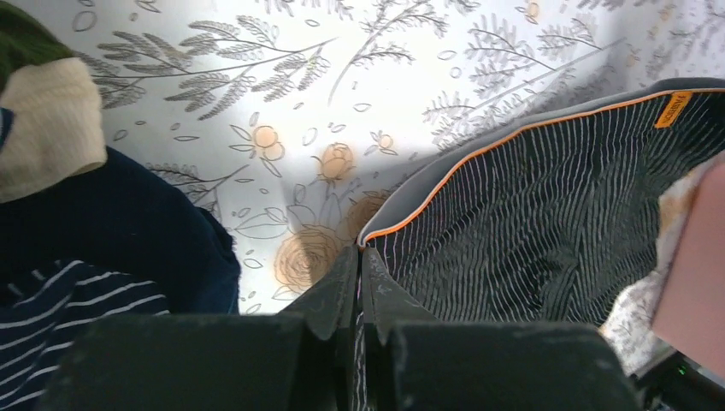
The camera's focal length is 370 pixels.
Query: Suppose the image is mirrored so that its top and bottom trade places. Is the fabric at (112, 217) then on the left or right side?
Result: left
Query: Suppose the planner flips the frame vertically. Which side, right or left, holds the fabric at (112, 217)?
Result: left
